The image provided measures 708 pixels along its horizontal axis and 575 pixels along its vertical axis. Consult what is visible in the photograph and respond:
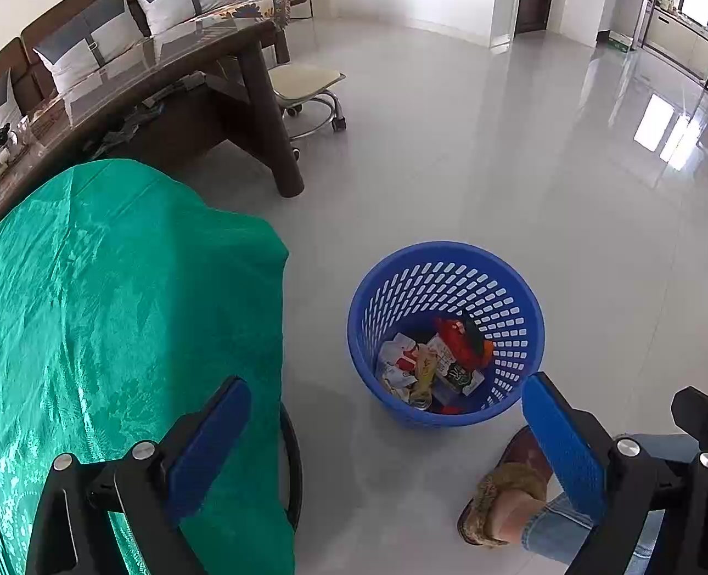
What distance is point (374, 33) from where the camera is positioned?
5.747 ft

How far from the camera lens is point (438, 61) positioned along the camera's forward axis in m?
1.410

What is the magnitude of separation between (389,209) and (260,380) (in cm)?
65.5

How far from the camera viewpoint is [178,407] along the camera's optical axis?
16.2 cm

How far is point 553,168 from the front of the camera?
0.908 m

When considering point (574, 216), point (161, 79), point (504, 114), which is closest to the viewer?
point (161, 79)

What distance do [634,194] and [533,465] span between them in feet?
3.319

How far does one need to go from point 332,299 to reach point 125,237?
51.0 centimetres

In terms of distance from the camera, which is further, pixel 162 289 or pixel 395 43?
pixel 395 43

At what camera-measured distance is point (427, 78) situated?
4.211 ft

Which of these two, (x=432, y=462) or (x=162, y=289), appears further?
(x=432, y=462)

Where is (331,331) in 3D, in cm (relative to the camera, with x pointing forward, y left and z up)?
(68.1, 4.7, -8.8)

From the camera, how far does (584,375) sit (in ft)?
1.875

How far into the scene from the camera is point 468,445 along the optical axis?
538mm

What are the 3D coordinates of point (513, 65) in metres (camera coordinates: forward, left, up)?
(1.407, -0.844, 1.238)

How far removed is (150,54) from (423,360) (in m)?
2.126

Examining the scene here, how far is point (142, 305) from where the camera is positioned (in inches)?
7.74

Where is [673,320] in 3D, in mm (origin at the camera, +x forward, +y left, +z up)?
(593, -847, -91)

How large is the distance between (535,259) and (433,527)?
2.095 feet

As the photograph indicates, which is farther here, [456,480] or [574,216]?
[574,216]

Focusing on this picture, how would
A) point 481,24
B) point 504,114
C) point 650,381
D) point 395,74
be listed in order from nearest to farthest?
1. point 650,381
2. point 504,114
3. point 395,74
4. point 481,24

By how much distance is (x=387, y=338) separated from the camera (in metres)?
0.603

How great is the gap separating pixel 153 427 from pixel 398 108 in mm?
1255
